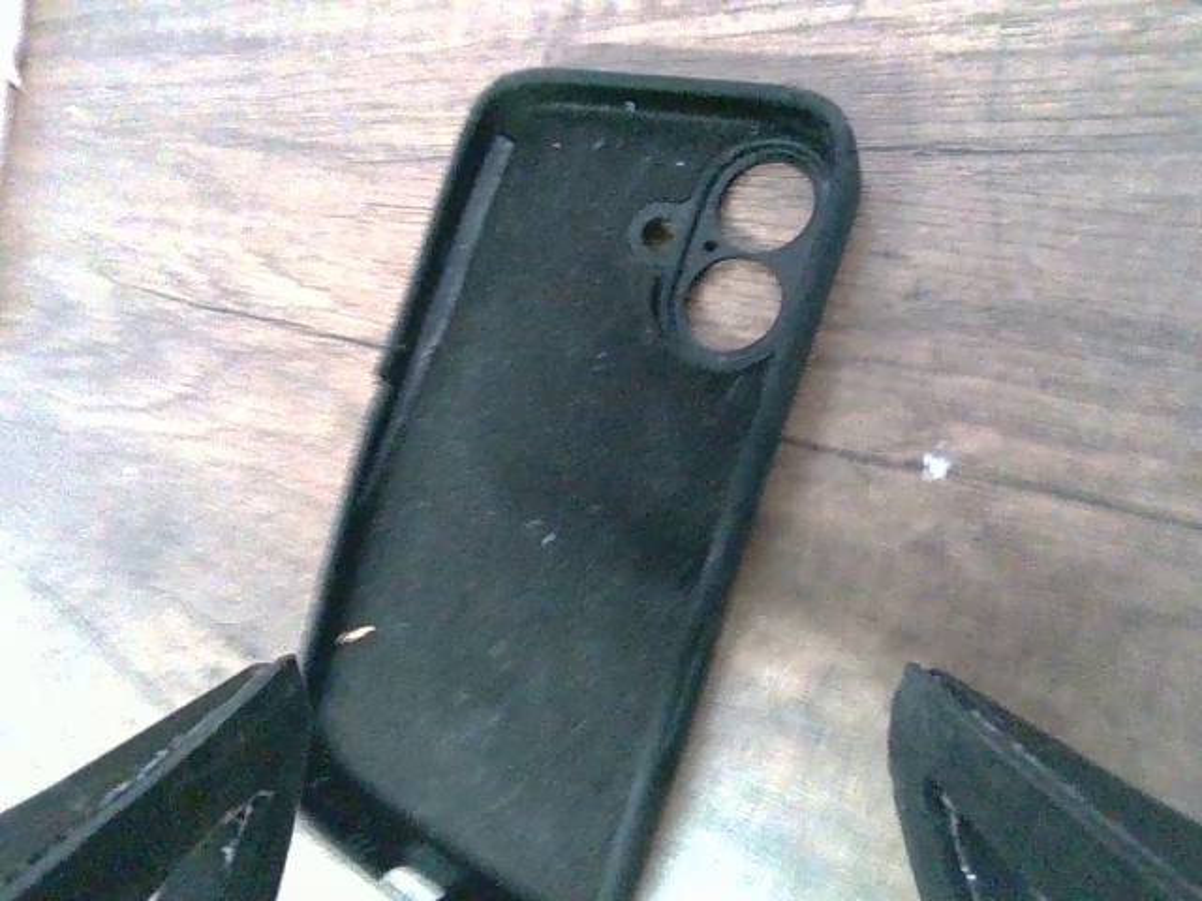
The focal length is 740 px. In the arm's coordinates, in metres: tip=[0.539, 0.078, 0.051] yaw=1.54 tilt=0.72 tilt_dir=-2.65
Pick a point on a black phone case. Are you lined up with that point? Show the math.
Black phone case: pixel (583, 507)
Spot straight below the gripper: (674, 687)
Offset right in the picture ≈ -0.016 m
Offset up in the picture ≈ 0.030 m
Picture right, in the arm's axes = (cos(yaw), sin(yaw)) = (cos(1.54), sin(1.54)) = (0.031, 1.000)
Picture up, in the arm's axes = (-sin(yaw), cos(yaw)) = (-1.000, 0.031)
Move = offset right · picture right + offset up · picture up = -0.016 · (0.031, 1.000) + 0.030 · (-1.000, 0.031) = (-0.030, -0.015) m
New position = tip + move = (0.539, 0.078) + (-0.030, -0.015) = (0.509, 0.063) m
Distance to move = √((-0.030)² + (-0.015)²) = 0.034 m
Lined up (within 0.02 m)? 0.034 ≥ 0.02, so no
